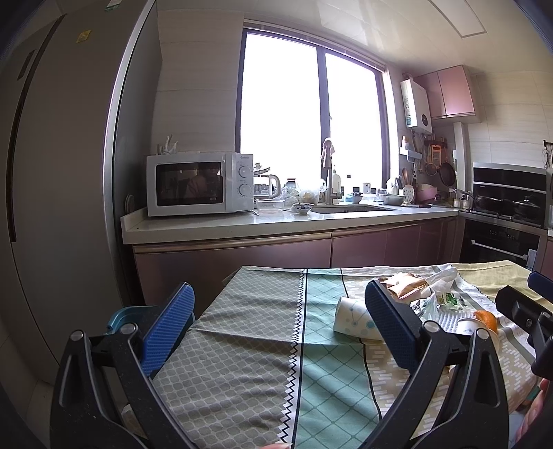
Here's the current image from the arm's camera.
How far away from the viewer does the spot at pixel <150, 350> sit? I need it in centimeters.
6.1 centimetres

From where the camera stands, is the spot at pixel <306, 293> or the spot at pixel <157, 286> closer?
the spot at pixel <306, 293>

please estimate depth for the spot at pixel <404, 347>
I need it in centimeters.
6.4 centimetres

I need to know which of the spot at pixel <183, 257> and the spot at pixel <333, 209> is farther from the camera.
the spot at pixel <333, 209>

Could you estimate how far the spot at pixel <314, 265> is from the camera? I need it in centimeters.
81.5 centimetres

